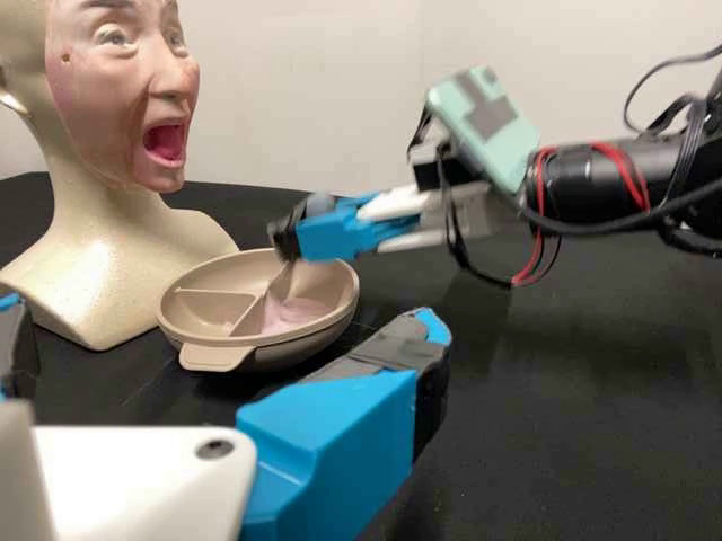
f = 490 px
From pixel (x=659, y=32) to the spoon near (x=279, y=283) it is fifty centimetres.
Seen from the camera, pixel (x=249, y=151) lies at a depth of eighty-two centimetres.
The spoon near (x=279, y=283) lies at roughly forty-six centimetres from the camera.
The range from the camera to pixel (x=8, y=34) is thirty-six centimetres.
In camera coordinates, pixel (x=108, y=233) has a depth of forty-six centimetres.
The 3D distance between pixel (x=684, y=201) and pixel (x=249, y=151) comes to sixty-eight centimetres.
